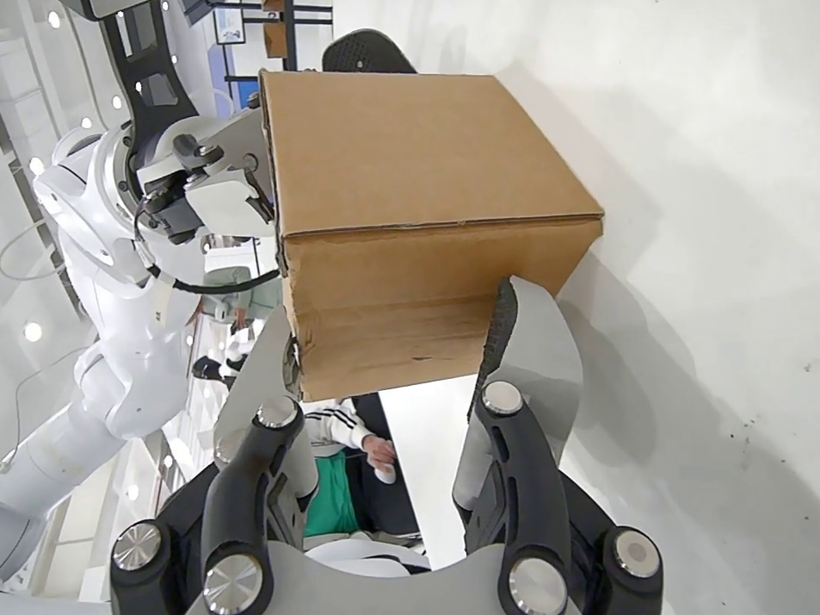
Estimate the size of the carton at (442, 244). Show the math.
Actual size ≈ 10.2 cm
Edge pixels: (423, 75), (457, 376)
Size in pixels = sqrt((457 - 423)^2 + (376 - 75)^2) = 303 px
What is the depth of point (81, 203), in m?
0.27
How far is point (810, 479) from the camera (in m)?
0.06
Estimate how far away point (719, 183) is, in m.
0.07
